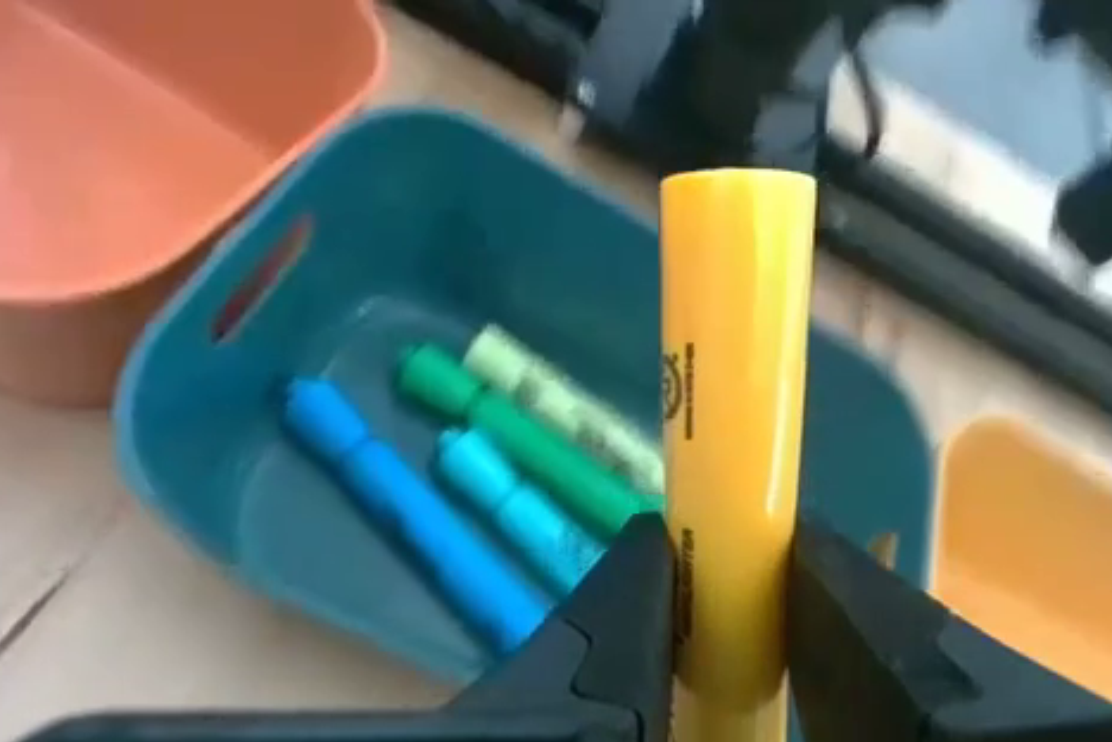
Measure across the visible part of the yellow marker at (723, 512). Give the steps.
Physical span ≈ 1.5 cm
Edges: (666, 512), (794, 512)
Apparent span = 794 - 666 = 128 px
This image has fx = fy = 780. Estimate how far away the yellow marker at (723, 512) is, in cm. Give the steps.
Distance from the camera = focal length * physical span / apparent span = 780 * 1.5 / 128 = 9.1 cm
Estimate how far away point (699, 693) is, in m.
0.095
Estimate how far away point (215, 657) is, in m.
0.227
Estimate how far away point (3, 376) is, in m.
0.212
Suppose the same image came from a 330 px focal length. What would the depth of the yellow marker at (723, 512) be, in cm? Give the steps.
Distance from the camera = focal length * physical span / apparent span = 330 * 1.5 / 128 = 3.9 cm
